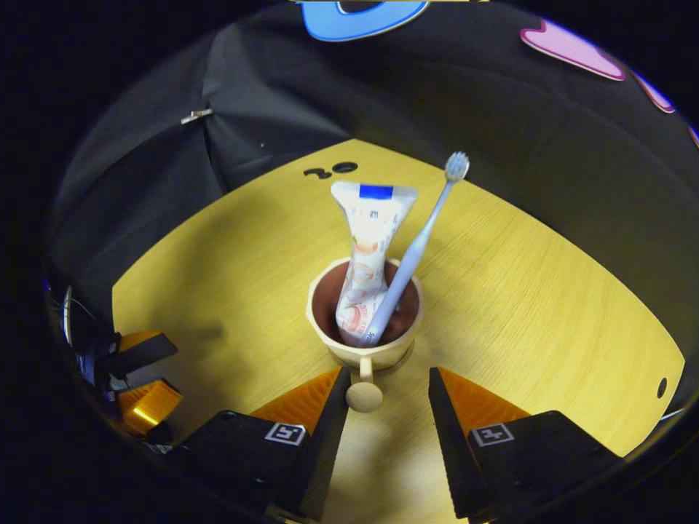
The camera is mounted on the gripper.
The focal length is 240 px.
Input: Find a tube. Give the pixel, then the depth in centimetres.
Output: 369,240, 13.8 cm
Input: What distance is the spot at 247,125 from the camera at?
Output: 58.8 cm.
